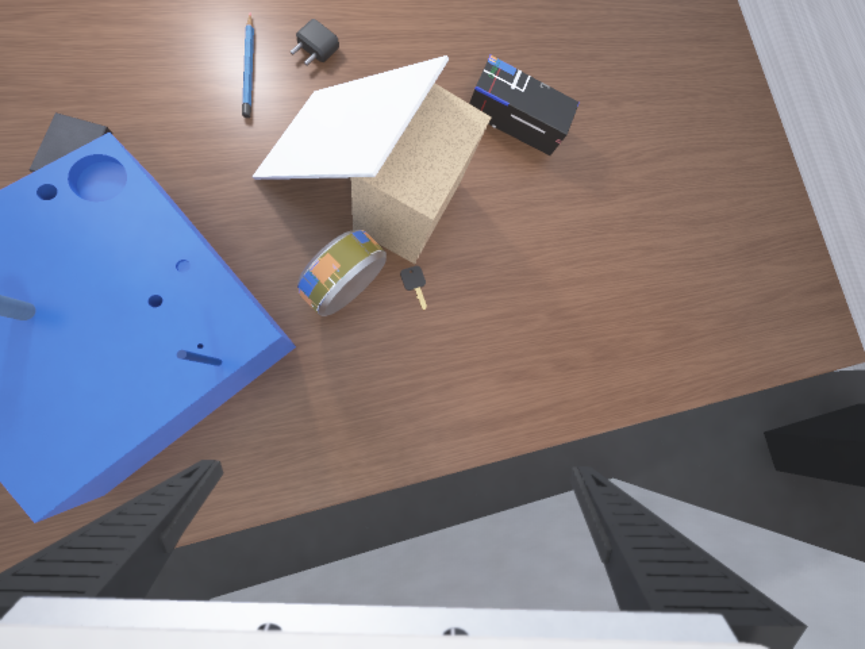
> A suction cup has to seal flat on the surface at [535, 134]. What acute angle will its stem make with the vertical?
90 degrees
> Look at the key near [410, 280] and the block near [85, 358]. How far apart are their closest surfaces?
5.0 in
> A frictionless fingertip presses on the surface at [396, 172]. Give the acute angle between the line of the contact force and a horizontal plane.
90 degrees
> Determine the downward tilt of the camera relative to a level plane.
75 degrees
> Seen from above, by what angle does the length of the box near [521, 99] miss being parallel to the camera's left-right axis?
23 degrees
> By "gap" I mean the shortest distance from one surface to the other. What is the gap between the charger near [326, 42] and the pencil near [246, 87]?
1.6 in
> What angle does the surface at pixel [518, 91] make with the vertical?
90 degrees
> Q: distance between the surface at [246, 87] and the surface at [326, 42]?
4.0 in
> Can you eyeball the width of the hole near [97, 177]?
1.6 in
